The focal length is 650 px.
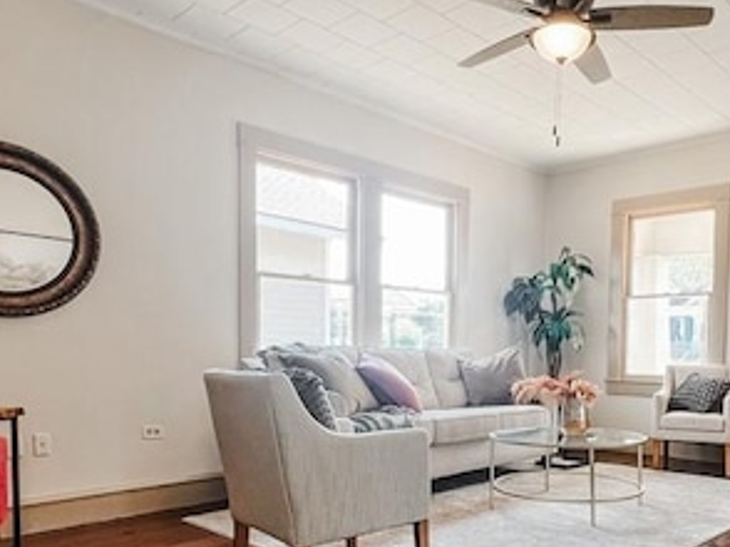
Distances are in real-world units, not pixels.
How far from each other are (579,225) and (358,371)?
2.90 meters

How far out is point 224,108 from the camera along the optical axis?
425 cm

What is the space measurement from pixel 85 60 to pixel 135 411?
1790 mm

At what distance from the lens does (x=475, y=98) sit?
15.3ft

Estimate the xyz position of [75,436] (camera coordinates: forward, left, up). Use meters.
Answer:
(3.52, 1.43, -0.86)

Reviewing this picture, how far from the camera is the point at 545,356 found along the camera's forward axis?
581 centimetres

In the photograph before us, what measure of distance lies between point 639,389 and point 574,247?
144cm

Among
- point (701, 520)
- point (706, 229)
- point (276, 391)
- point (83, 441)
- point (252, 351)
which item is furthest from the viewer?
point (706, 229)

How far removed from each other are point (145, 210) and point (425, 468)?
2301 mm

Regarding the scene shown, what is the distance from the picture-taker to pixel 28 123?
363cm

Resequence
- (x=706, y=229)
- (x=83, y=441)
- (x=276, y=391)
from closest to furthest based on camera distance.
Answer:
(x=276, y=391), (x=83, y=441), (x=706, y=229)

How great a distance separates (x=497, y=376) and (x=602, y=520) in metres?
1.72

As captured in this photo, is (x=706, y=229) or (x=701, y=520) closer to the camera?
(x=701, y=520)

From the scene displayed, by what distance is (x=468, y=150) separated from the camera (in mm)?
5611

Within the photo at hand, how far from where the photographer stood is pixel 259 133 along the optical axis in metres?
4.36

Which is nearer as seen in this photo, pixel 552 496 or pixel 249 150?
pixel 552 496

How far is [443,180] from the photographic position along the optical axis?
538 centimetres

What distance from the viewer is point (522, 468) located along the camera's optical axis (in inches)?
179

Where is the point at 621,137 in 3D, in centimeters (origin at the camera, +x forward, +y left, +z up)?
(521, -209, 106)

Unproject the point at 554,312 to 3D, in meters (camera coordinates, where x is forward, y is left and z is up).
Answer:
(5.66, -1.72, -0.35)

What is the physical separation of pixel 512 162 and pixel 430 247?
4.13ft

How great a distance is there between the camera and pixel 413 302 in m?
5.21

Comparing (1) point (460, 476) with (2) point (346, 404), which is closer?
(2) point (346, 404)
